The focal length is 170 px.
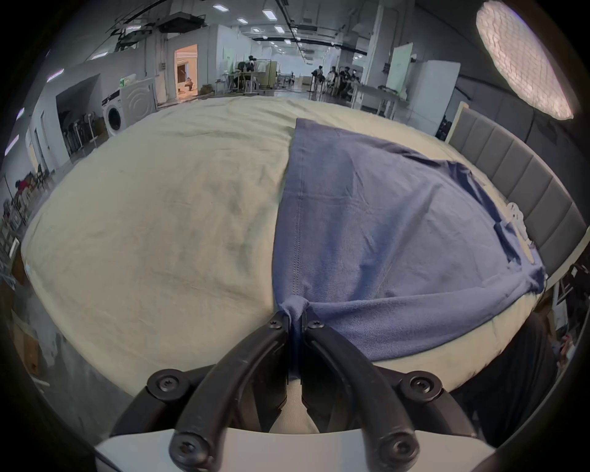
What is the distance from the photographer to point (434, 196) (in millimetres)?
228

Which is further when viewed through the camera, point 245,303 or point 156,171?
point 156,171

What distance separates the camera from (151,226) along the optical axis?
0.140 m

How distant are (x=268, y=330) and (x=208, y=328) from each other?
0.051m

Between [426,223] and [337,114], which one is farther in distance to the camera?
[337,114]

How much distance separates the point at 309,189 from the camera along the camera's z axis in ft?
0.619

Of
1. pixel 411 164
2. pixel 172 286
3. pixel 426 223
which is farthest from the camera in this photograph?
pixel 411 164

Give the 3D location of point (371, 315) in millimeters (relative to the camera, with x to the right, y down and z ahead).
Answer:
(56, 58, 113)

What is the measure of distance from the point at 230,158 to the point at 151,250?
6.49 inches

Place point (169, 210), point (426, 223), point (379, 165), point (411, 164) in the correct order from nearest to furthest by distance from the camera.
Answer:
point (169, 210)
point (426, 223)
point (379, 165)
point (411, 164)

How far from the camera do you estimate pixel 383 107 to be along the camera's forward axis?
325.3 cm

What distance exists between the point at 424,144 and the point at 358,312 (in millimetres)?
763

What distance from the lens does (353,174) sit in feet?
0.722

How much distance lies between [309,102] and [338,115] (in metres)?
0.256

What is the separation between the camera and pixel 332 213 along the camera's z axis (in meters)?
0.173

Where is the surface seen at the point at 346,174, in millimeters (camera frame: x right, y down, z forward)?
(68, -82, 216)

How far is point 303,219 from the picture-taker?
0.164m

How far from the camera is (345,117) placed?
506 millimetres

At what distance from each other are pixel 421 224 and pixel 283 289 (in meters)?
0.185

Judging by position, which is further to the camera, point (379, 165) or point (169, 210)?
point (379, 165)

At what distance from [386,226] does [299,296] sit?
121mm

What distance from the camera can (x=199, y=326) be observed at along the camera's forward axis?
0.321 ft

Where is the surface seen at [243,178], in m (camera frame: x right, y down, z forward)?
(-0.061, -0.069, 0.194)
